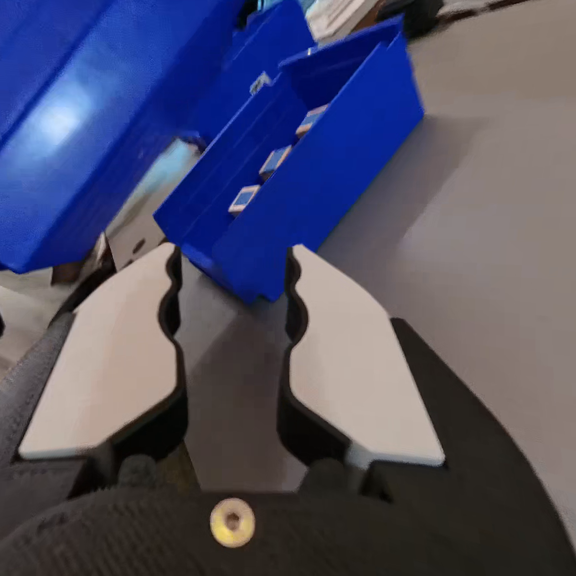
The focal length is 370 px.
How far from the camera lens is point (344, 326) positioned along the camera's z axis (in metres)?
0.095

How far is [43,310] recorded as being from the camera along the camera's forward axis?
927 mm

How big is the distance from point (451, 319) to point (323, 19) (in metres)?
0.780

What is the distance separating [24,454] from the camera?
0.190 feet

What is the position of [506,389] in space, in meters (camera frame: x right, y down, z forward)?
(0.118, 0.055, 0.229)

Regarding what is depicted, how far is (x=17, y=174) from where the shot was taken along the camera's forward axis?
0.642 feet

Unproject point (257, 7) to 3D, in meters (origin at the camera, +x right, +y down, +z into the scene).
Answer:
(-0.277, -2.392, 2.975)

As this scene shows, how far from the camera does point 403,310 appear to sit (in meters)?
0.294

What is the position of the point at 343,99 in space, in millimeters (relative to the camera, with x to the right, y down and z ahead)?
(48, -174, 337)

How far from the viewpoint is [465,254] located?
29.2 cm

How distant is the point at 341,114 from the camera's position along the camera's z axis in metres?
0.343

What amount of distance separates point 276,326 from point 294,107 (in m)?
0.344

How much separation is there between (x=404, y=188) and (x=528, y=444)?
238 millimetres

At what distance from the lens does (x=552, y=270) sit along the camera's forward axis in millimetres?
251

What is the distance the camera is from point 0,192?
0.194m
